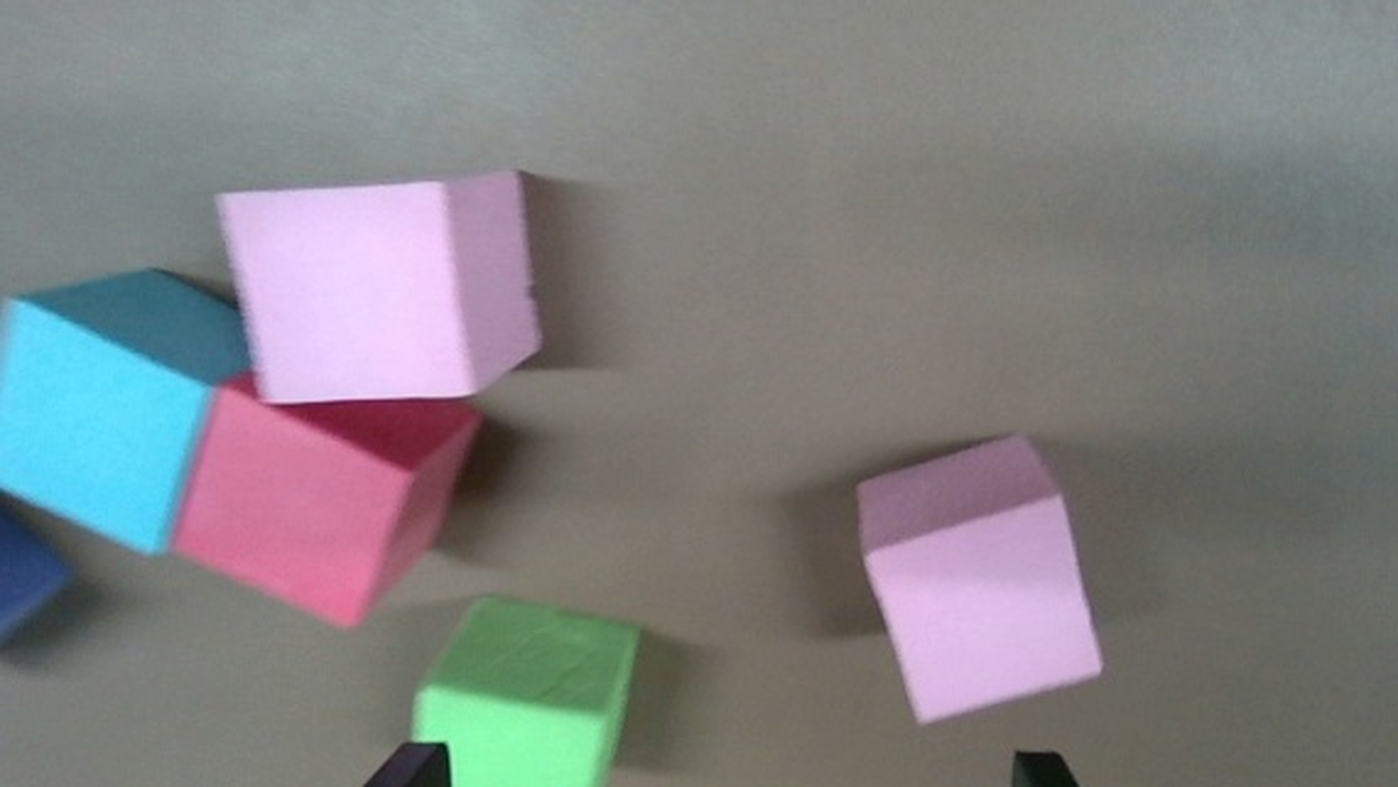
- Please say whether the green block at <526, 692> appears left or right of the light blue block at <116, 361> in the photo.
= right
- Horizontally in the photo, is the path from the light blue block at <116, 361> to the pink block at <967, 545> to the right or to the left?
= right
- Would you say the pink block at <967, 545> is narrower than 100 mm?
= Yes.
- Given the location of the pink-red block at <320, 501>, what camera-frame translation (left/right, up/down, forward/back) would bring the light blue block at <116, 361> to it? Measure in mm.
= right: 53, down: 41, forward: 12
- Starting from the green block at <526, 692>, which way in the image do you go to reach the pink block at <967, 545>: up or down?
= up
